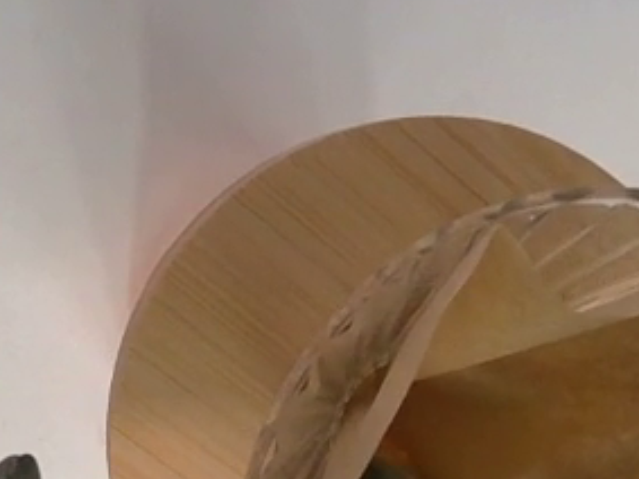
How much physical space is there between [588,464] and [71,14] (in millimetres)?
209

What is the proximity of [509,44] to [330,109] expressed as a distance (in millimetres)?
64

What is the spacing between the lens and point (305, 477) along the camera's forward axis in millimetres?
131

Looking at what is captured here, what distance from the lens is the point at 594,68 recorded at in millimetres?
345

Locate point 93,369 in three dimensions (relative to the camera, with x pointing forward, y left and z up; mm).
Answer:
(304, 73, -42)

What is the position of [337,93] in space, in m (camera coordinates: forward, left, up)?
(0.322, -0.005, 0.046)

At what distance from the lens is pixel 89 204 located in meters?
0.30

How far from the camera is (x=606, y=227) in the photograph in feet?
0.44

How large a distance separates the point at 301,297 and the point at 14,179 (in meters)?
0.15

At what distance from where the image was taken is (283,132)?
0.32 meters

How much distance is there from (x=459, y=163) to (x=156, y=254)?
0.494ft

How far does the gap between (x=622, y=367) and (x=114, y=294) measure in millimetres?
185

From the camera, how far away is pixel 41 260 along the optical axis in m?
0.30

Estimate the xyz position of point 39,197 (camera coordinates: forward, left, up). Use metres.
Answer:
(0.297, 0.087, 0.013)

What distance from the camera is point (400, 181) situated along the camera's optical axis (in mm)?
177

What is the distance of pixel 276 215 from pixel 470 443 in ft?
0.18

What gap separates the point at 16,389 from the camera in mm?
298

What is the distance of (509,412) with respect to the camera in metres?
0.17
